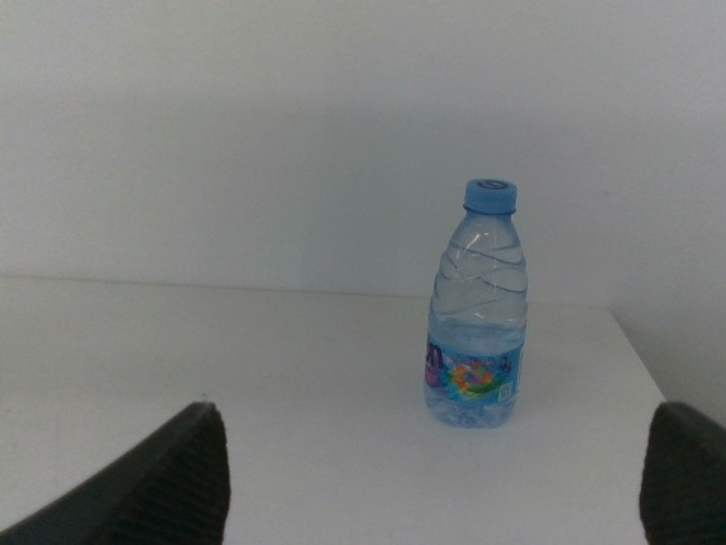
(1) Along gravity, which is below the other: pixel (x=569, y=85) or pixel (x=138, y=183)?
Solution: It's pixel (x=138, y=183).
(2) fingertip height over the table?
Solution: I'd estimate 21.0 cm.
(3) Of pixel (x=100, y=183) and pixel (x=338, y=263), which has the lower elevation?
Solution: Pixel (x=338, y=263) is lower.
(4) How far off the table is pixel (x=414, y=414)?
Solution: It's 0.0 cm up.
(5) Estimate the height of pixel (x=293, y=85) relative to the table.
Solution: It's 19.6 cm up.
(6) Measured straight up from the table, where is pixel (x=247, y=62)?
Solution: It's 21.1 cm up.
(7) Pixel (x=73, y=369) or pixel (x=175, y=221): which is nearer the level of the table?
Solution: Pixel (x=73, y=369) is lower.
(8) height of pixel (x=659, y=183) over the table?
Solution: It's 13.4 cm up.
